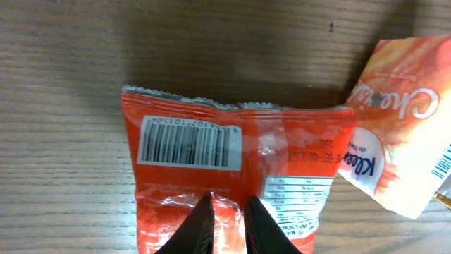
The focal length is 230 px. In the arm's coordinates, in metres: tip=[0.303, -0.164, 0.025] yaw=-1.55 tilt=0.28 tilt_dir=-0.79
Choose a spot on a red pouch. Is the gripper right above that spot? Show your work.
Red pouch: pixel (211, 162)
Where the gripper would land: (225, 208)
Offset right in the picture ≈ -0.005 m
Offset up in the picture ≈ 0.019 m
Picture right, in the arm's axes = (cos(yaw), sin(yaw)) = (cos(-1.55), sin(-1.55)) = (0.021, -1.000)
Picture up, in the arm's axes = (-sin(yaw), cos(yaw)) = (1.000, 0.021)
Move = offset right × picture right + offset up × picture up = -0.005 × (0.021, -1.000) + 0.019 × (1.000, 0.021) = (0.019, 0.005) m
Target = tip + move = (0.303, -0.164) + (0.019, 0.005) = (0.322, -0.159) m
Length of the move = √(0.019² + 0.005²) = 0.01965 m
Lined up (within 0.02 m)? 0.01965 < 0.02, so yes
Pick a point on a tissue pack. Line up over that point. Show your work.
Tissue pack: pixel (402, 134)
Where the gripper would land: (225, 208)
Offset right in the picture ≈ 0.073 m
Offset up in the picture ≈ 0.030 m
Picture right, in the arm's axes = (cos(yaw), sin(yaw)) = (cos(-1.55), sin(-1.55)) = (0.021, -1.000)
Picture up, in the arm's axes = (-sin(yaw), cos(yaw)) = (1.000, 0.021)
Move = offset right × picture right + offset up × picture up = 0.073 × (0.021, -1.000) + 0.030 × (1.000, 0.021) = (0.032, -0.072) m
Target = tip + move = (0.303, -0.164) + (0.032, -0.072) = (0.335, -0.236) m
Length of the move = √(0.032² + (-0.072)²) = 0.079 m
Lined up already (within 0.02 m)? 0.079 ≥ 0.02, so no
